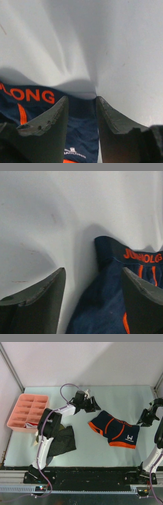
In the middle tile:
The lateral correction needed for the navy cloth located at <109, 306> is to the right.
